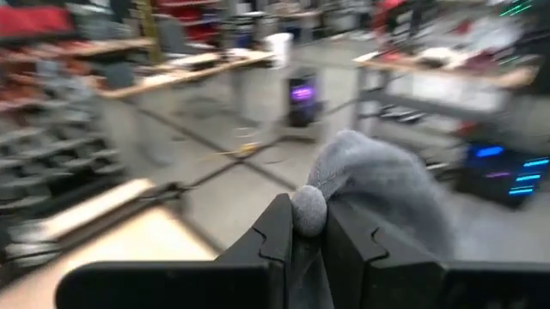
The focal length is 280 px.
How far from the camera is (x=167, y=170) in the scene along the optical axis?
2.794 m

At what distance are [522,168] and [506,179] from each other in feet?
0.406

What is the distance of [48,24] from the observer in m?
2.007

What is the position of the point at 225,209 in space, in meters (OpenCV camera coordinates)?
(-0.409, 0.429, 2.240)

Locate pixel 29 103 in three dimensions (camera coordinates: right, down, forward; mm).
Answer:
(-1802, -391, 2003)

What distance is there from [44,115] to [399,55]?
10.078 feet

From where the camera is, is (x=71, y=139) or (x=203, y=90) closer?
(x=71, y=139)

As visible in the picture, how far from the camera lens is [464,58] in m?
2.250

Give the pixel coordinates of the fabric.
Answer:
(383, 189)

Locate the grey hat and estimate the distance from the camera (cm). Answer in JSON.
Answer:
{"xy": [307, 206], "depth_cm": 8.9}

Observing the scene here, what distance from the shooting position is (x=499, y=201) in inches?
79.52

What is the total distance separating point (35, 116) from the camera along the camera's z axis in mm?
2058

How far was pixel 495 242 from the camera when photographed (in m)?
1.762

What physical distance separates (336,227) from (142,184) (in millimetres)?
1055

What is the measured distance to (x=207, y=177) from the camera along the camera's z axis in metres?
2.657

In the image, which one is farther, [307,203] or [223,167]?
[223,167]

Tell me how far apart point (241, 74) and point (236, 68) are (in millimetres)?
227

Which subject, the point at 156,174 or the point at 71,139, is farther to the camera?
the point at 156,174

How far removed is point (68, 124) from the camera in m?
2.232
